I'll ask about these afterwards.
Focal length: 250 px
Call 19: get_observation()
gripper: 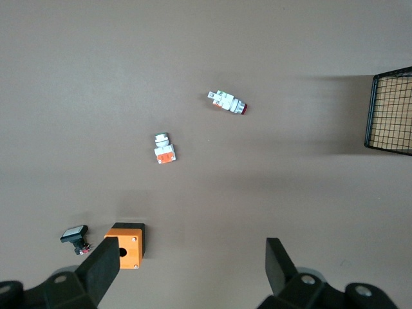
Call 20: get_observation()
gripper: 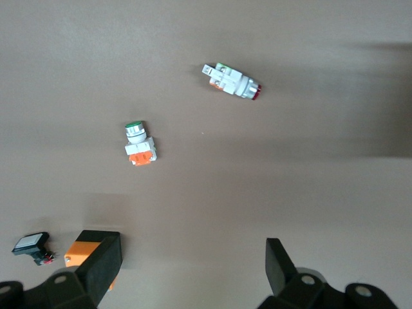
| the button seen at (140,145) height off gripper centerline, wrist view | Up by 6 cm |
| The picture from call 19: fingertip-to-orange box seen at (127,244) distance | 41 cm |
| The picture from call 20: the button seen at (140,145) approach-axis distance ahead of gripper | 21 cm |
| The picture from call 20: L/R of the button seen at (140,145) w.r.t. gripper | Left |
